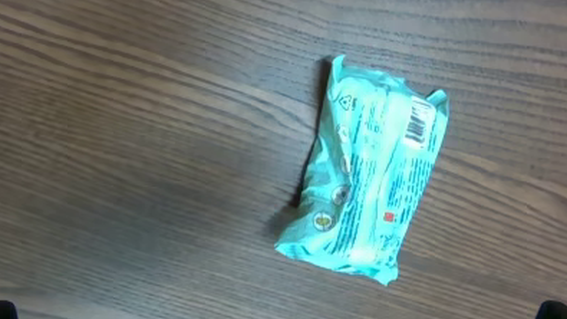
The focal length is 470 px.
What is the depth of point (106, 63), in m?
0.28
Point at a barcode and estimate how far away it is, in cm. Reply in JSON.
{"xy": [421, 108], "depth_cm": 27.3}
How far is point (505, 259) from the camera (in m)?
0.32
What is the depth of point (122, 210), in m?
0.29
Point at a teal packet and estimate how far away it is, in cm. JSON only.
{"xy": [383, 122], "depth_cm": 26.9}
